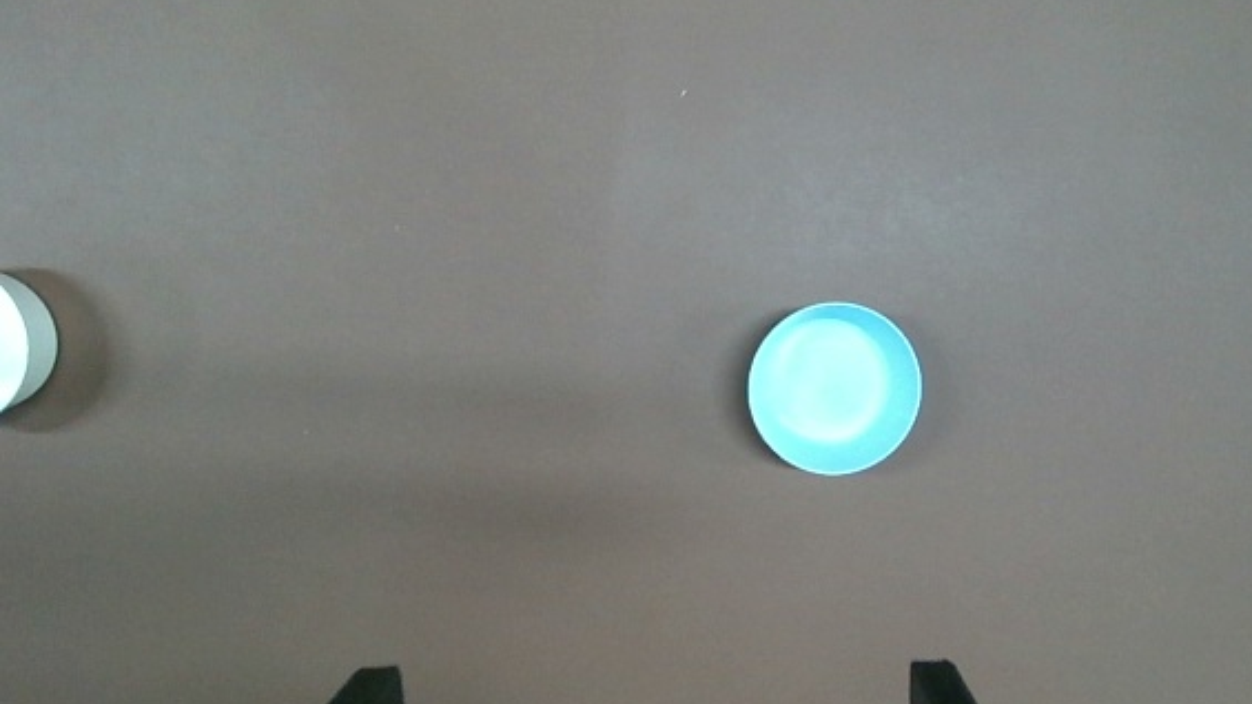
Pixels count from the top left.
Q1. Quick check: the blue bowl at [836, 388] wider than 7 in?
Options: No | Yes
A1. No

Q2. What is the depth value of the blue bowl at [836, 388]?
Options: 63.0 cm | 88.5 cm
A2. 63.0 cm

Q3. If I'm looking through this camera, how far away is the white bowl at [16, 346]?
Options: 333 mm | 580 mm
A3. 580 mm

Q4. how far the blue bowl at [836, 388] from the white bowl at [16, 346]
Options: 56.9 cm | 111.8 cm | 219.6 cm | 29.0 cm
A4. 56.9 cm

